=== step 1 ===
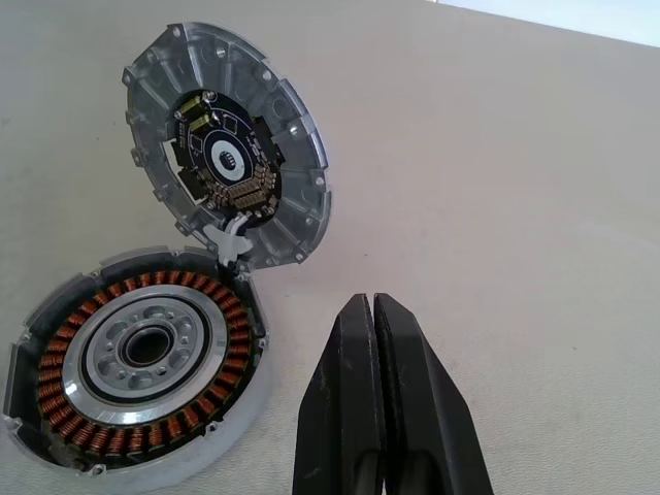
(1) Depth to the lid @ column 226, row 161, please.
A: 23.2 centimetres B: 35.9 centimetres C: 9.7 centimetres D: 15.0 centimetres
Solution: D: 15.0 centimetres
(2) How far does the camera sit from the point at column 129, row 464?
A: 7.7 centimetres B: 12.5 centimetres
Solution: B: 12.5 centimetres
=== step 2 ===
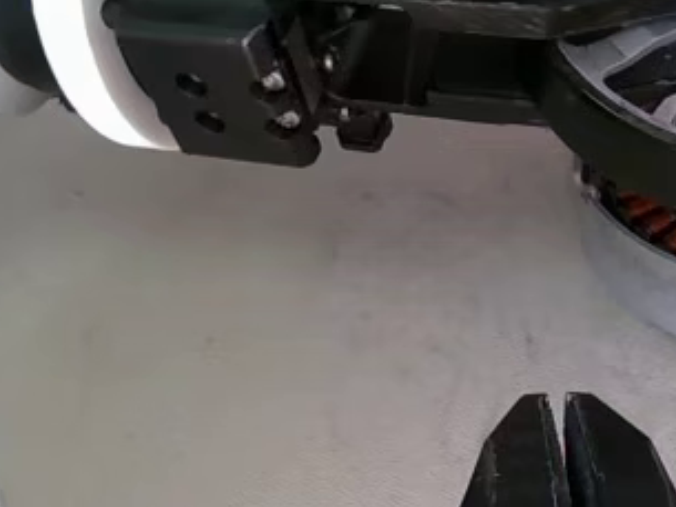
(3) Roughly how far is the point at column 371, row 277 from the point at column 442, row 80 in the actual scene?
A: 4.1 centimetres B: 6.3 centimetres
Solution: B: 6.3 centimetres
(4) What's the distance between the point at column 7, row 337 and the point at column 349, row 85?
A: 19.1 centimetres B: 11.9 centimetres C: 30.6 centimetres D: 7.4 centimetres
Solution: B: 11.9 centimetres
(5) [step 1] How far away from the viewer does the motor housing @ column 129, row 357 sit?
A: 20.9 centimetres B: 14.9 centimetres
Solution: B: 14.9 centimetres
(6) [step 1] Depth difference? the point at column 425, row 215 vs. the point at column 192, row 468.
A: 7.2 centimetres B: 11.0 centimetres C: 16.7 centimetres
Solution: B: 11.0 centimetres
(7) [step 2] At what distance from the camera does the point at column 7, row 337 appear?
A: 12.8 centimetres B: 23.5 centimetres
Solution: B: 23.5 centimetres
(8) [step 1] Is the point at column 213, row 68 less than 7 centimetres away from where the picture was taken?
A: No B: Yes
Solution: A: No
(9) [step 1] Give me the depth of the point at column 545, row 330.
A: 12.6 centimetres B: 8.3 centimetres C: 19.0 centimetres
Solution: C: 19.0 centimetres
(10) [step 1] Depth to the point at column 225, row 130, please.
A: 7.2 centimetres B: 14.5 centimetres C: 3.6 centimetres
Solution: B: 14.5 centimetres
